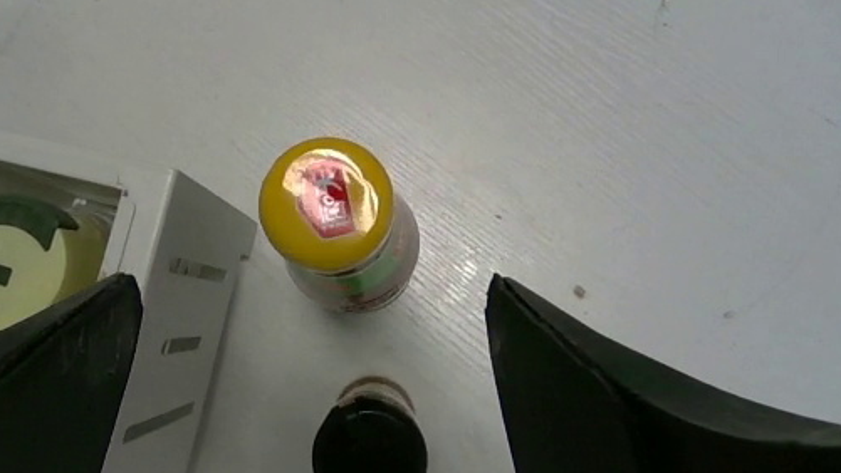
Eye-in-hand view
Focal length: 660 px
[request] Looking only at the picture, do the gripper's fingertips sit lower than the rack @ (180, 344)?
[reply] No.
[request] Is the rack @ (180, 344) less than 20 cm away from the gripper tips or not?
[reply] Yes.
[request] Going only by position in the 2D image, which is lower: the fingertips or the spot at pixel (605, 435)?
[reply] The spot at pixel (605, 435).
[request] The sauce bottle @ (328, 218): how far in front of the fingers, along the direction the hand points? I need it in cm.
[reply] 1.7 cm.
